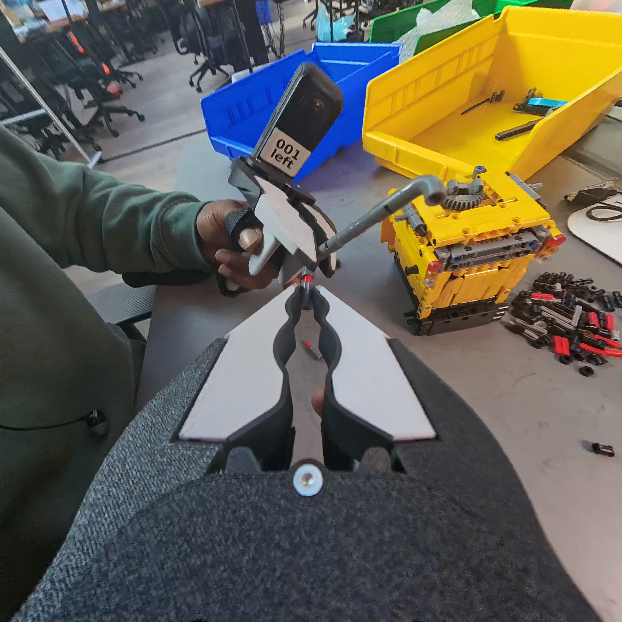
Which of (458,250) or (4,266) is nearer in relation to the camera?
(458,250)

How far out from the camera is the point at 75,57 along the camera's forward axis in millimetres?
2734

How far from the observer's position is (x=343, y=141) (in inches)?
17.96

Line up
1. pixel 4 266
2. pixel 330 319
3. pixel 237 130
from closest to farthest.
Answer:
pixel 330 319 → pixel 4 266 → pixel 237 130

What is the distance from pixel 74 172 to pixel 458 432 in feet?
1.40

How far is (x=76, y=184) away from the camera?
29.4 centimetres

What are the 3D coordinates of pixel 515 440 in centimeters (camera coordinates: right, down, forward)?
(14.8, 9.4, 18.9)

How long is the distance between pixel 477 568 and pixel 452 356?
214mm

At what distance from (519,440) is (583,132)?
43.5 centimetres

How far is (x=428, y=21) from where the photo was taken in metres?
0.42

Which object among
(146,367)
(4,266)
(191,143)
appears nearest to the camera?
(4,266)

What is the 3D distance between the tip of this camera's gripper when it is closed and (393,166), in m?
0.33

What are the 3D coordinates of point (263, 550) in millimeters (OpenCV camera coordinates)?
(-8, 39, 43)

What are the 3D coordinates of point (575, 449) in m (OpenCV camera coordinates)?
(0.182, 0.095, 0.180)

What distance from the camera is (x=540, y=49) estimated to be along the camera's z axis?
0.39m

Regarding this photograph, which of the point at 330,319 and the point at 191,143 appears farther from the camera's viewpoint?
the point at 191,143

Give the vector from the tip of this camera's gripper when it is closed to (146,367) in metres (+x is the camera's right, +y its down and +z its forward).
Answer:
(-0.178, 0.076, 0.129)

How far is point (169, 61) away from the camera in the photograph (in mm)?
4240

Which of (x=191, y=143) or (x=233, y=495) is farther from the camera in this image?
(x=191, y=143)

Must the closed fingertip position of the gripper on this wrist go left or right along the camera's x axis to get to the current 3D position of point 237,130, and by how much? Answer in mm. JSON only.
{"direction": "left", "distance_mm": 143}

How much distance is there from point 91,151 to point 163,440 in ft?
12.81

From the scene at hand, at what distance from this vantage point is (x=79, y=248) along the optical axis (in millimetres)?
311

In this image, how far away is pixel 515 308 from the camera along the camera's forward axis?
24.1cm

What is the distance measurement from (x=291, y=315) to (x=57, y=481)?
218 mm

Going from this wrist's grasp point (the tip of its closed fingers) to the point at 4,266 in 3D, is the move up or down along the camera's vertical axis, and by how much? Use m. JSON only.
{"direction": "up", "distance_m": 0.020}

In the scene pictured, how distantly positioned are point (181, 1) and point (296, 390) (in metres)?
4.04

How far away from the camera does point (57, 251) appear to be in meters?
0.30
